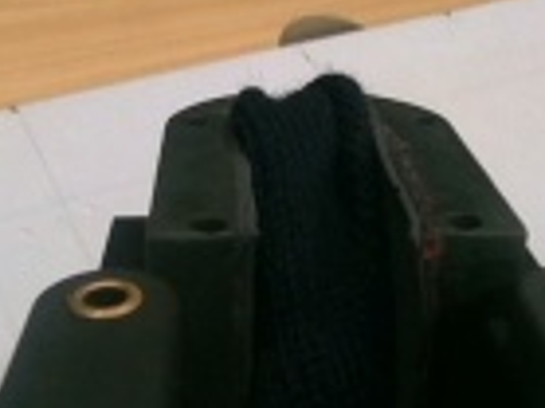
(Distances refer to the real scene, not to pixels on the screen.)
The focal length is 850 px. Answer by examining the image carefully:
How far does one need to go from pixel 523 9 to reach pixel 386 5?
65mm

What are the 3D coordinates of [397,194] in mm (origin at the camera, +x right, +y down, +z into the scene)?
(14, -1, 93)

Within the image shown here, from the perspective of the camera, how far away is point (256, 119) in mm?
111

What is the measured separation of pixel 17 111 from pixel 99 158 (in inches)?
1.49

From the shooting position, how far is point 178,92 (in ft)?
1.08

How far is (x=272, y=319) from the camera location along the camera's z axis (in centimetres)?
9.2

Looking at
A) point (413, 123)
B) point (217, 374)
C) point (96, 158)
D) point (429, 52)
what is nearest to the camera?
point (217, 374)

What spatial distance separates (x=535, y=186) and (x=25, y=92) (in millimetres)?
204

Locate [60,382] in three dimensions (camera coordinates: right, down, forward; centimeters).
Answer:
(-1.7, 1.4, 6.6)

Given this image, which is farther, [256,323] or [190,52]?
[190,52]

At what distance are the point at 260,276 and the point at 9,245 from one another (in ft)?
0.64

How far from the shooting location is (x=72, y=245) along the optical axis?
0.27 m

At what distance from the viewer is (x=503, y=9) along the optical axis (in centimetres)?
40.4

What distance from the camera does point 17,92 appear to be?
34.3cm

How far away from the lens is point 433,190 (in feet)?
0.30

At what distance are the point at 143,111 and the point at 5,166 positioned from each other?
0.06 metres

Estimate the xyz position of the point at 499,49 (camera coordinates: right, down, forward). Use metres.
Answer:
(0.101, -0.069, 0.382)

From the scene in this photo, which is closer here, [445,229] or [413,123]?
[445,229]

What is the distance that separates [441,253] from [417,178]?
0.042 feet

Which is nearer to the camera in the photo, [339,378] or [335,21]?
[339,378]

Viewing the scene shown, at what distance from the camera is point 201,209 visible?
90 mm

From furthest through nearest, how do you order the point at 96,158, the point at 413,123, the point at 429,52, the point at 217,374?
1. the point at 429,52
2. the point at 96,158
3. the point at 413,123
4. the point at 217,374

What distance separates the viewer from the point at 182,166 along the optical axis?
9.9 centimetres
